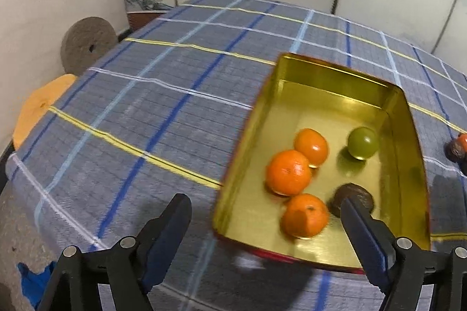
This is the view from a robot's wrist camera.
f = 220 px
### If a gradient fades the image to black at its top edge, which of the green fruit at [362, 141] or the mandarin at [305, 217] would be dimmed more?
The green fruit

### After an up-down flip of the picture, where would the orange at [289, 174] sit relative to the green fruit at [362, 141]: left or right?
Left

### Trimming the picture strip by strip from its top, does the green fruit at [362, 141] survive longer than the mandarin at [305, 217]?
No

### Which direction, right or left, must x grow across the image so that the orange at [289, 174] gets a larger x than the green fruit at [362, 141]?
Left

